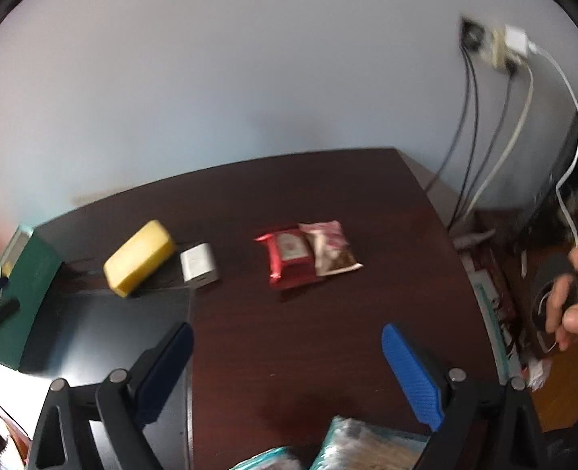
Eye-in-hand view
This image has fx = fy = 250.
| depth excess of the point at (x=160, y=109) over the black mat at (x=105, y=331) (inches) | 3 |
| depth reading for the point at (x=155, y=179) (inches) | 18 |
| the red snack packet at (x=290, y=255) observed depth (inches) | 11 |
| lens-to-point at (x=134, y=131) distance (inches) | 14 |
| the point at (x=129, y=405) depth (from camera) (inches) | 2 |
